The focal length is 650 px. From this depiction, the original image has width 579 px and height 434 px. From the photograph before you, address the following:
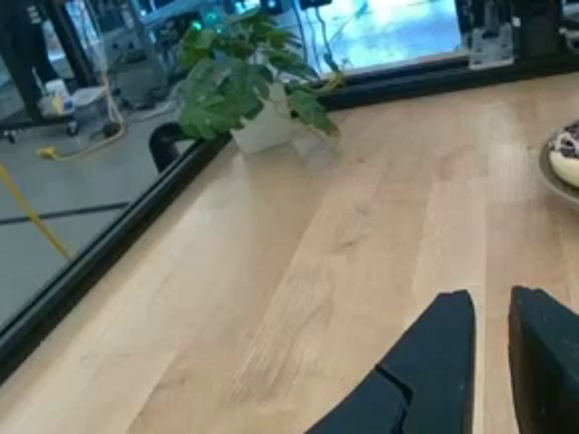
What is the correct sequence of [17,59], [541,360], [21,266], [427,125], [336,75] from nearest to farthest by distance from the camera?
[541,360] → [427,125] → [336,75] → [21,266] → [17,59]

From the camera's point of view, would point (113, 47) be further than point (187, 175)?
Yes

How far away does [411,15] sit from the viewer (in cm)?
320.1

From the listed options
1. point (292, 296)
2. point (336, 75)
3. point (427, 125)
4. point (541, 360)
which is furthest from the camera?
point (336, 75)

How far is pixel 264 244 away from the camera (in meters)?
0.495

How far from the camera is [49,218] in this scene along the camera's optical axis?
108.30 inches

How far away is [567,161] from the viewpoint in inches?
16.13

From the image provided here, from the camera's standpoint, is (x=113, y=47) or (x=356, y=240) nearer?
(x=356, y=240)

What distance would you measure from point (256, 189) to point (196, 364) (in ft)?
0.758

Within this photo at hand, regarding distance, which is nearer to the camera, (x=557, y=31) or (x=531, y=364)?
(x=531, y=364)

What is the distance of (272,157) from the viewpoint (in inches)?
25.62

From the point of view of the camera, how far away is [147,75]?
12.484 feet

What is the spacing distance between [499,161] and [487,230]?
10.6cm

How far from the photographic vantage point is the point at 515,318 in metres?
0.094

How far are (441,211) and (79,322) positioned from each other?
0.845 ft

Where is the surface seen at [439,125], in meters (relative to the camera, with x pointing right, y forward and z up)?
(0.143, 0.607, 0.087)

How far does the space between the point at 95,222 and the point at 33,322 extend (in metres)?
2.174

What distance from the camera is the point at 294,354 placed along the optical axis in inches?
14.53

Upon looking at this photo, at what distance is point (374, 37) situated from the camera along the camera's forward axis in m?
3.145

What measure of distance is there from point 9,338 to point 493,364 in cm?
30.9

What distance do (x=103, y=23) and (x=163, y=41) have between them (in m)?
0.314

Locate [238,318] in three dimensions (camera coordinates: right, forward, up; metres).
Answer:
(-0.030, 0.420, -0.062)

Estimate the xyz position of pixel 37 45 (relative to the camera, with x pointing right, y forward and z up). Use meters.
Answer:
(-1.296, 3.705, 0.909)
